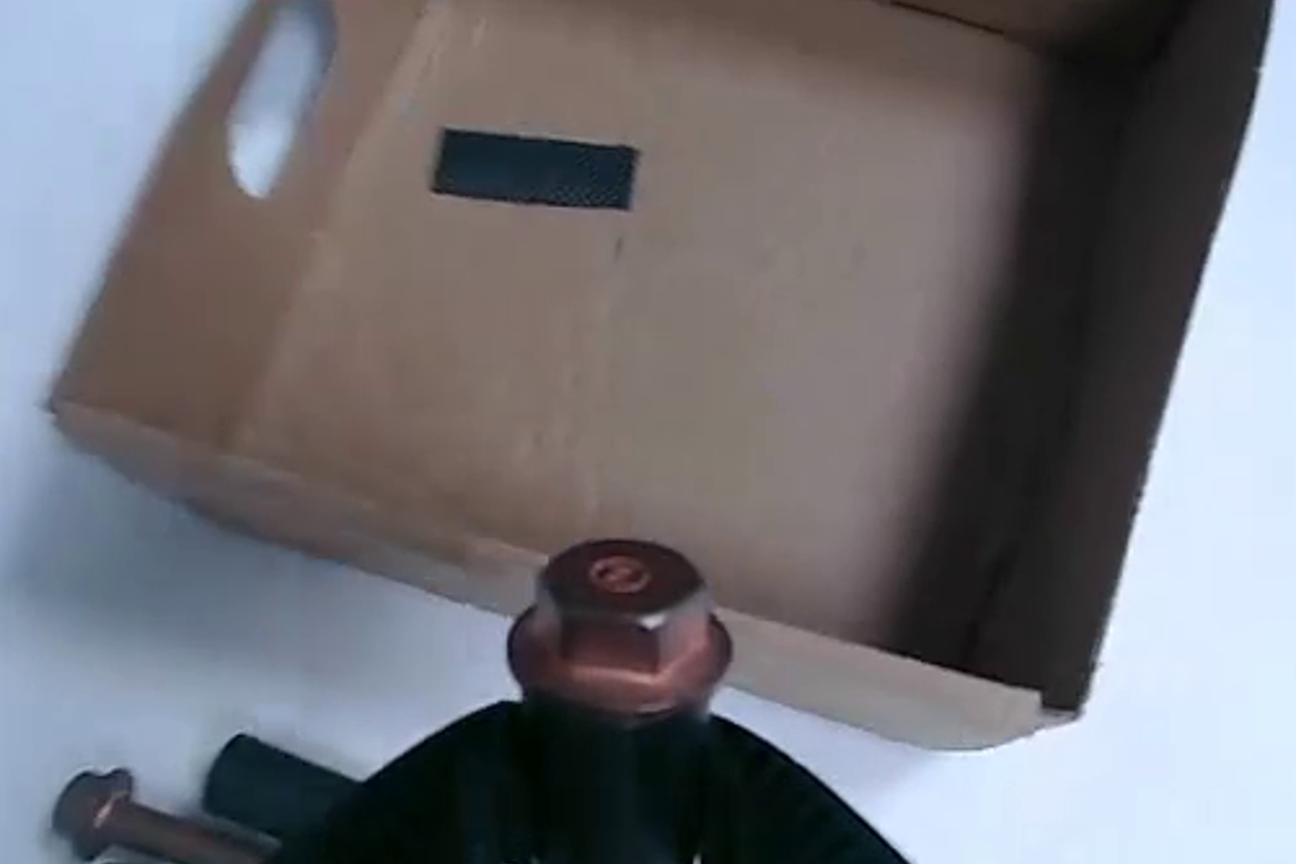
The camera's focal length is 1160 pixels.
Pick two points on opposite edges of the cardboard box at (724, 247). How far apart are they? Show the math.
Physical size: about 19.9 cm
Opposite edges: (193, 98), (1174, 374)
Apparent size = sqrt((1174 - 193)^2 + (374 - 98)^2) = 1019 px
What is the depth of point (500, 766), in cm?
12.5
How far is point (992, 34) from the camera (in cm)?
29.2
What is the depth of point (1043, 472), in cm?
26.4
